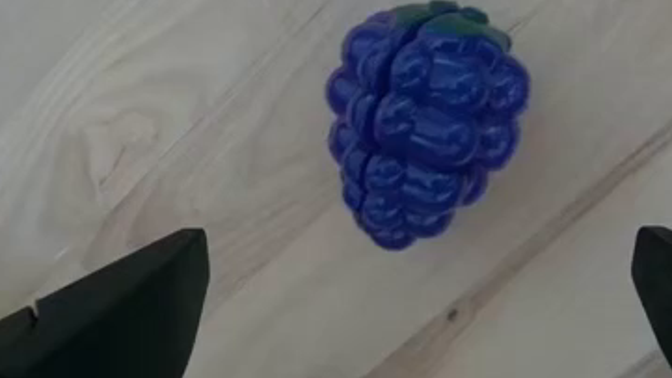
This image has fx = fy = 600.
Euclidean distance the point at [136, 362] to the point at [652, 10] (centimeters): 15.1
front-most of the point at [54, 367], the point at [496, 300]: point at [54, 367]
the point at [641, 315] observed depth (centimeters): 17.0
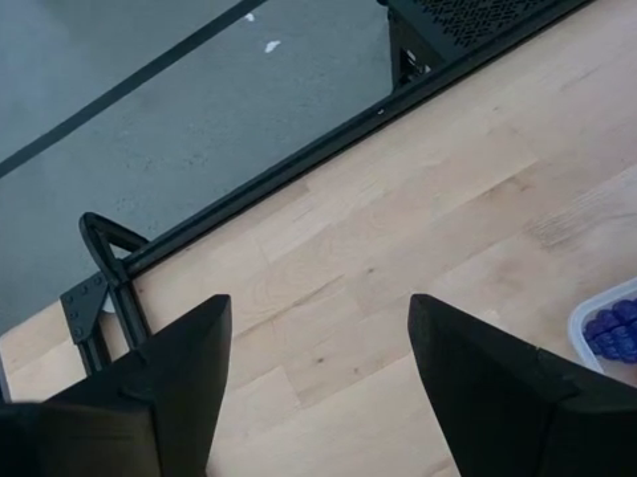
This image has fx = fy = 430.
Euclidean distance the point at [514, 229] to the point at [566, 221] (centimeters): 4.4
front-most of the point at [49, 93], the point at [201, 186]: point at [201, 186]
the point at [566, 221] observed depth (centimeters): 40.2
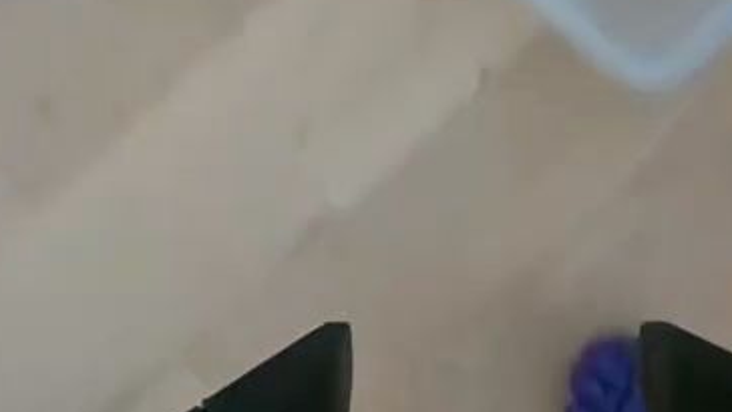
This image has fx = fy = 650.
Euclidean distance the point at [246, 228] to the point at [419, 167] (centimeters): 8.2
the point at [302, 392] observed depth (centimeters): 7.9
